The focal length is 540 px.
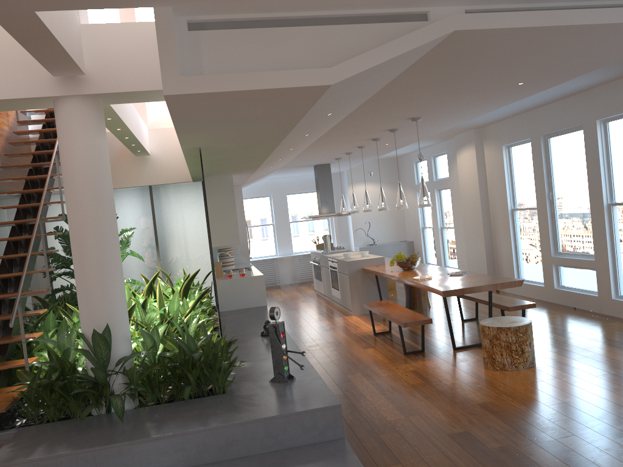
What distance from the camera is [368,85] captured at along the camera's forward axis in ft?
12.1

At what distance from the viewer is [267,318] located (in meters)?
6.65

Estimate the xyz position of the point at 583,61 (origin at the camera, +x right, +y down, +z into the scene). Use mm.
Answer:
(2059, -1307, 4090)

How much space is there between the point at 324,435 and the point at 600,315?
15.2 feet

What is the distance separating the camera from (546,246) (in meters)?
7.56

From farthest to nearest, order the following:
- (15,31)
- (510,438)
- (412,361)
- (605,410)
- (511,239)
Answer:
(511,239)
(412,361)
(605,410)
(510,438)
(15,31)

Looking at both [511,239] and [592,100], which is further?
[511,239]

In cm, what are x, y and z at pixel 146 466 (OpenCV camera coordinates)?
(-98, 139, 321)

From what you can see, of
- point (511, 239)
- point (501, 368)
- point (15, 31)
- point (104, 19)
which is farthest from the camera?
point (104, 19)

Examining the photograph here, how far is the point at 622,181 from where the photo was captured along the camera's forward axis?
6207mm

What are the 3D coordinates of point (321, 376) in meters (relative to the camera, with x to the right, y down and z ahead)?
(0.10, 1.40, 5.30)

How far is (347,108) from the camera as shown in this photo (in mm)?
4625

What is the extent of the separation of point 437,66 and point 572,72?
1.45 m

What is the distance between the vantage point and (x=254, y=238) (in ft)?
42.1

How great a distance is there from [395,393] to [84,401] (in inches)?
96.7

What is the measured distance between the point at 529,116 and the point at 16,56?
6456mm

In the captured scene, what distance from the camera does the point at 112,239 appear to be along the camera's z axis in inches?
151

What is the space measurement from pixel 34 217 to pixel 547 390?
5177mm

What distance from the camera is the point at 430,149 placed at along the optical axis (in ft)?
36.1

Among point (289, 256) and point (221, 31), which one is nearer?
point (221, 31)

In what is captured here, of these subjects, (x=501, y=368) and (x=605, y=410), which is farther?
(x=501, y=368)

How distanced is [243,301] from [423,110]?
146 inches

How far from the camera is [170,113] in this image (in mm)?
3155
